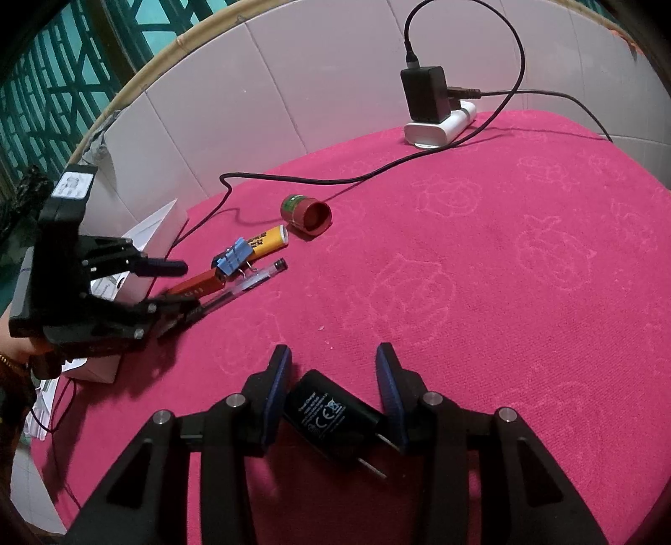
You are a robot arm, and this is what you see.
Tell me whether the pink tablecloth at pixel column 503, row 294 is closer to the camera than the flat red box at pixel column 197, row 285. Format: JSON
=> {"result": true}
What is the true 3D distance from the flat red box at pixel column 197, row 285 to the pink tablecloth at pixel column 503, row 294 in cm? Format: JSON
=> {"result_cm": 22.6}
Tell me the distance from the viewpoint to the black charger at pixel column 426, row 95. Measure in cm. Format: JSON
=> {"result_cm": 20.8}
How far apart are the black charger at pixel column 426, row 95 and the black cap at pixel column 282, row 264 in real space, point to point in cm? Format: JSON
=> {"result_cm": 23.1}
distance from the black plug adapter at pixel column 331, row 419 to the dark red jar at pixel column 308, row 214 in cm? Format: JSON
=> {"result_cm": 15.8}
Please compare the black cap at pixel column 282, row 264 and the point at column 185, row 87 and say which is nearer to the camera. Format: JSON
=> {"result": "black cap at pixel column 282, row 264"}
